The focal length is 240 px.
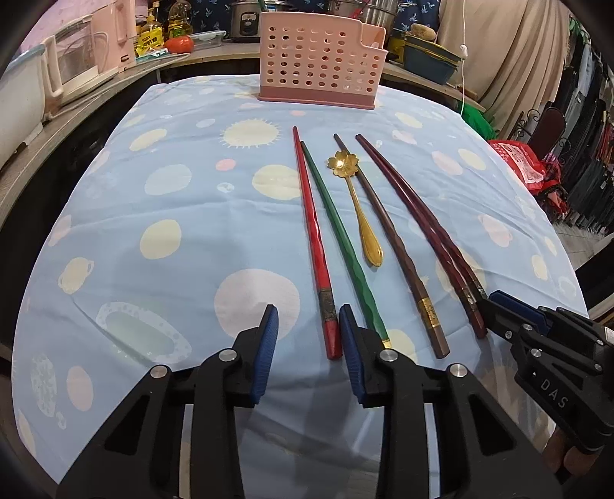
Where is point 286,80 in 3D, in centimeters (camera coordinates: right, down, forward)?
(-3.0, -24.6, 28.0)

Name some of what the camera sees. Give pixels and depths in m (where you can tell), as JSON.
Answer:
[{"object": "red chopstick", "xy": [315, 245], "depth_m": 0.153}, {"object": "pink perforated utensil basket", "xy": [318, 65], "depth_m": 0.259}, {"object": "brown chopstick", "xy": [391, 238], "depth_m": 0.164}, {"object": "green chopstick", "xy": [341, 238], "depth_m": 0.159}, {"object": "tomato", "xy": [180, 44]}, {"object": "gold flower spoon", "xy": [356, 203], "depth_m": 0.183}]

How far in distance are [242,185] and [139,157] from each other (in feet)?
0.479

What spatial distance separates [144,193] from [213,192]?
0.229 ft

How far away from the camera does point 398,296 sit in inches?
5.49

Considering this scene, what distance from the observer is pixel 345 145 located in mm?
236

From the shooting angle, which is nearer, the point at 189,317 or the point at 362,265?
the point at 189,317

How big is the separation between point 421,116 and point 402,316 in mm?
385

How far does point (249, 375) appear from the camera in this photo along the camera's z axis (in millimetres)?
69

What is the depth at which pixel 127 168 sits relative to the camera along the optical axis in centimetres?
19.0

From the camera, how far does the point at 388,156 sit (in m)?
0.235

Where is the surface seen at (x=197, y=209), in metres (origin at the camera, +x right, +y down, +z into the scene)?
(-0.083, -0.030, 0.164)

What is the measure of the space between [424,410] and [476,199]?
25.2 cm

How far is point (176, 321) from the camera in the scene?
0.115 meters

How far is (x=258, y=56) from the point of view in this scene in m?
0.473

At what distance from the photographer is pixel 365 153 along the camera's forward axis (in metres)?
0.230

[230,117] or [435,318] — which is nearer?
[435,318]

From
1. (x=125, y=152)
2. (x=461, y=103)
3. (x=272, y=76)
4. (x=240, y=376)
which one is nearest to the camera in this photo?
(x=240, y=376)
